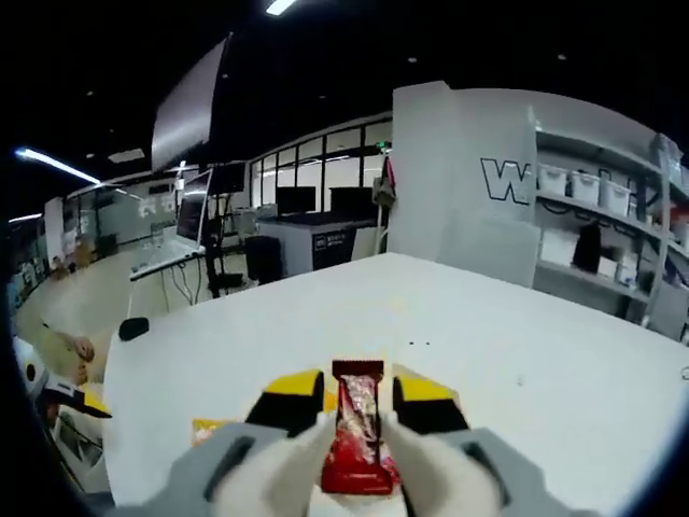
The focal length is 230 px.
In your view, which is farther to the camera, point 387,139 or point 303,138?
point 303,138

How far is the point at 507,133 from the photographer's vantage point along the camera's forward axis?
1.645m

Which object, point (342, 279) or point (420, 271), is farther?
point (420, 271)

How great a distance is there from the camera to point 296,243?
225.5cm

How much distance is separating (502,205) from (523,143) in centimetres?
75.5

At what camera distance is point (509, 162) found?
174.5cm

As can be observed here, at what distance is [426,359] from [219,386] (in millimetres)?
359

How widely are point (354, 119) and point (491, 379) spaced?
3.793m

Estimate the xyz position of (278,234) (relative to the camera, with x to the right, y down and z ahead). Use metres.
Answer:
(-0.869, -0.423, 2.419)

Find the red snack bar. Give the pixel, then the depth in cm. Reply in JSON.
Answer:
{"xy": [359, 442], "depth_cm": 9.9}

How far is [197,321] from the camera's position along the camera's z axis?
435 millimetres

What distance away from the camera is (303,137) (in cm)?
393.6

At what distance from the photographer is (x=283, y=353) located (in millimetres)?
377

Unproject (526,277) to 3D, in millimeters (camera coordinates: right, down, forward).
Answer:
(699, 23, 731)

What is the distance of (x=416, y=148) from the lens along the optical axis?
2.207 metres

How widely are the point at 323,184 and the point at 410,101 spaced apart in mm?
2431

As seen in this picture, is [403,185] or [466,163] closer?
[466,163]

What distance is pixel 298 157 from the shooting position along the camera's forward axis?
4.405 m
